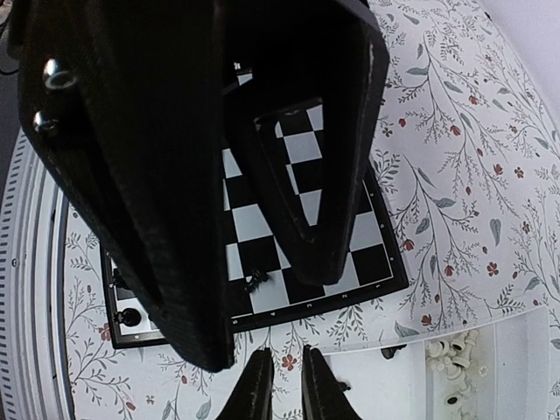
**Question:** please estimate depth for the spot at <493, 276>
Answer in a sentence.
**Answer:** From the lens, the spot at <493, 276> is about 10.3 inches away.

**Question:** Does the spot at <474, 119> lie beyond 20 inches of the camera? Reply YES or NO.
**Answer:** NO.

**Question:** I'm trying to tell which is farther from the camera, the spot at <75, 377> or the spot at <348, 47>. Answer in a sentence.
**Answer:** Seen from the camera, of the spot at <75, 377> and the spot at <348, 47> the further one is the spot at <75, 377>.

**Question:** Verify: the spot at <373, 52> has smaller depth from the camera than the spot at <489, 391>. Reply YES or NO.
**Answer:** YES.

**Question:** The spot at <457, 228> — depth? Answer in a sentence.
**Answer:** The distance from the camera to the spot at <457, 228> comes out to 11.0 inches.

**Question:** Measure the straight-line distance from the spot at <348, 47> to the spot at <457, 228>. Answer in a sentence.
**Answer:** Measured in 3D, the distance from the spot at <348, 47> to the spot at <457, 228> is 10.8 inches.

